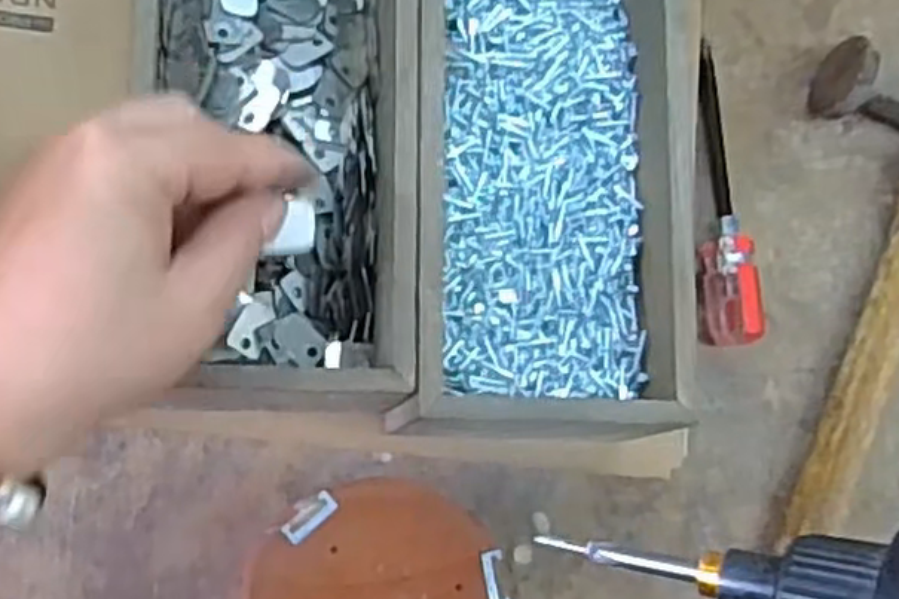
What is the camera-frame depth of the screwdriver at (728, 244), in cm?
42.0
